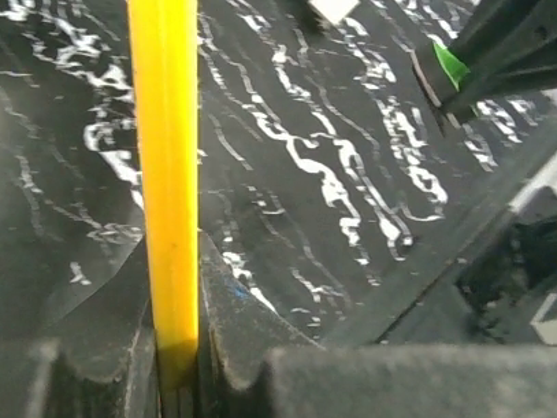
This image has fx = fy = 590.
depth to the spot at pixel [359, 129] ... 54.3 cm
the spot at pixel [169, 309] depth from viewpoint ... 8.8 cm
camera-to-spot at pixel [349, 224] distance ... 49.4 cm
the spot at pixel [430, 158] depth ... 58.2 cm
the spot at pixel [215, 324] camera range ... 8.7 cm
